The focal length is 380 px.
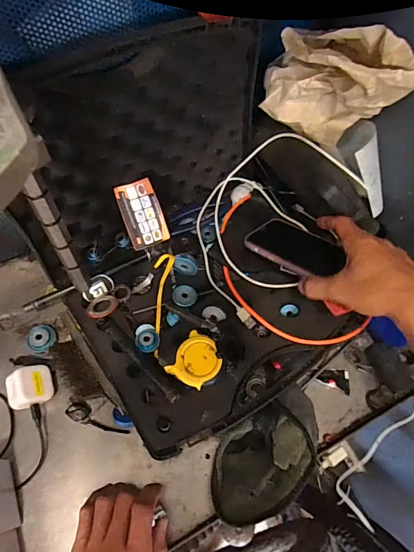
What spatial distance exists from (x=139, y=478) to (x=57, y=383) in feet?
0.513

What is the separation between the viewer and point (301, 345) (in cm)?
46.1

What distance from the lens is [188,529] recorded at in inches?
16.69

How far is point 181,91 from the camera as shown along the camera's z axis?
1.420 ft

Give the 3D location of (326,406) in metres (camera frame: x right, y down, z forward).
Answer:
(0.156, 0.171, 0.493)

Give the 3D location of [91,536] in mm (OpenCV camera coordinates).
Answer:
(-115, 259, 375)

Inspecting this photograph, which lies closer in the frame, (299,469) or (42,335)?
(299,469)

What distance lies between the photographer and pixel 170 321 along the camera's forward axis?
19.62 inches

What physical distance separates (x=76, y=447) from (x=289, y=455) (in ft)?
0.834

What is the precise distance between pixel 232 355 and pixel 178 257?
14.6cm

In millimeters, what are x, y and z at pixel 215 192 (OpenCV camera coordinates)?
(12, -118, 533)

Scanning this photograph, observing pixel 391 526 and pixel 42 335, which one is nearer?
pixel 42 335

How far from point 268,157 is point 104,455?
43.2 centimetres

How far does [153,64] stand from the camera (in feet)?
1.230

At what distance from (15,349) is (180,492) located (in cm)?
28.3

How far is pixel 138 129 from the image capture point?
0.440 m

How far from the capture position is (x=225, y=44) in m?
0.407

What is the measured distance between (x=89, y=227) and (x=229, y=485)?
358 millimetres

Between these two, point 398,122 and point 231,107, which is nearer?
point 398,122

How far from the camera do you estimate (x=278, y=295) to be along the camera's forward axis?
503 mm

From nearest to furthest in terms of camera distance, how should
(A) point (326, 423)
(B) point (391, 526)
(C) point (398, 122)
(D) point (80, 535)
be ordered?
(D) point (80, 535) → (C) point (398, 122) → (A) point (326, 423) → (B) point (391, 526)

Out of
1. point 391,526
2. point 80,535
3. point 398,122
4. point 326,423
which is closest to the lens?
point 80,535

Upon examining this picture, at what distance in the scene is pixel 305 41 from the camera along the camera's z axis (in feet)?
1.387
